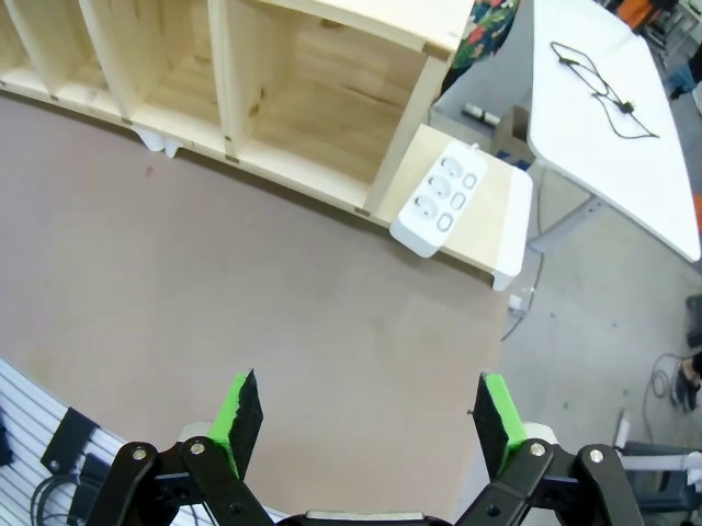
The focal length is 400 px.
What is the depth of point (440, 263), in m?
0.58
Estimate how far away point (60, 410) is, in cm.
52.1
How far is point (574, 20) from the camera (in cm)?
104.6
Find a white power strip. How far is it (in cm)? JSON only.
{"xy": [440, 199], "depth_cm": 50.9}
